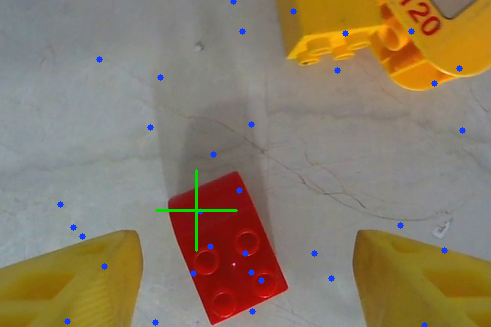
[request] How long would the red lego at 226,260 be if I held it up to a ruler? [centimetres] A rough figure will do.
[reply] 5
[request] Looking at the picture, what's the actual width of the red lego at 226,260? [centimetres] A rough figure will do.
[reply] 3
